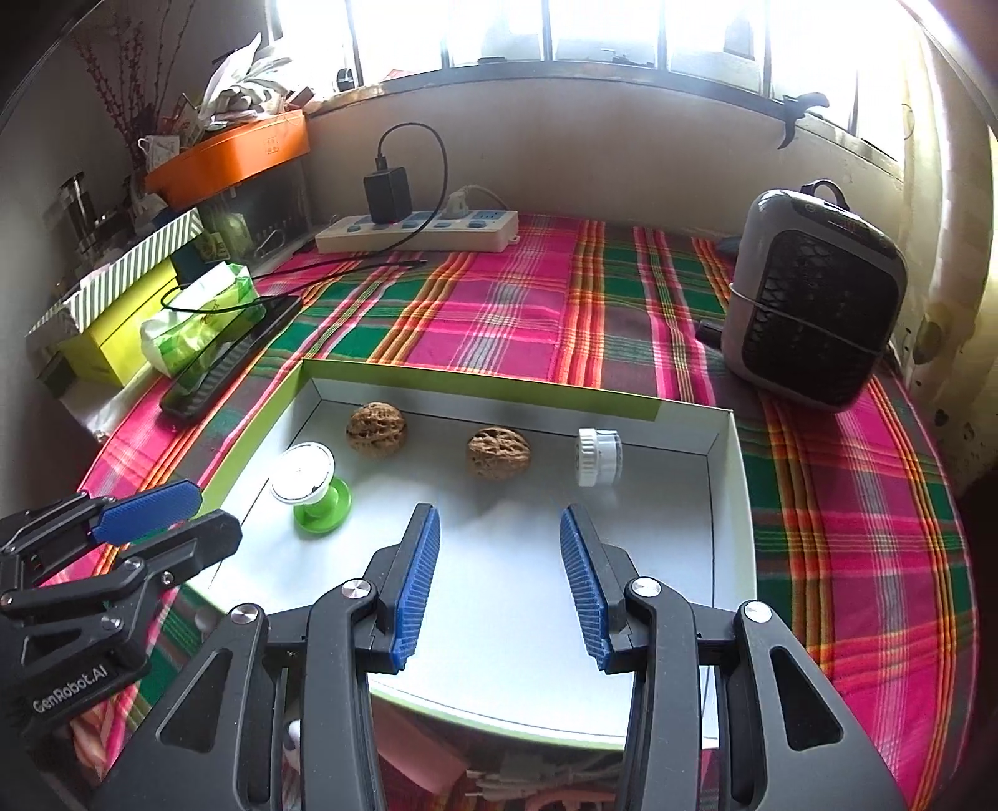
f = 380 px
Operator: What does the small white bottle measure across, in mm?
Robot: 20
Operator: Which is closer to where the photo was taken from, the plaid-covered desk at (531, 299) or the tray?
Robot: tray
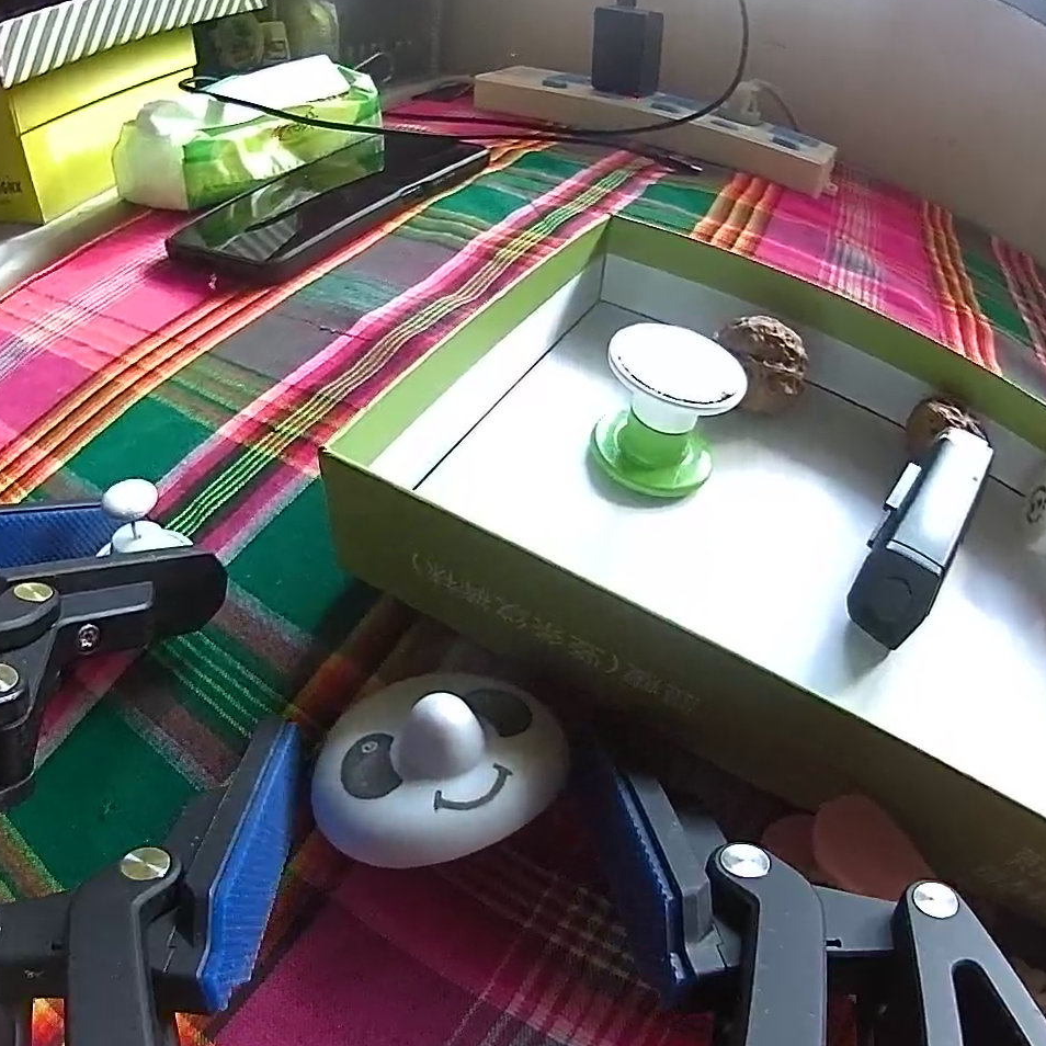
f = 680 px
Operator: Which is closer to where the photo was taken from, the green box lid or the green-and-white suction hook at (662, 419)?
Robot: green box lid
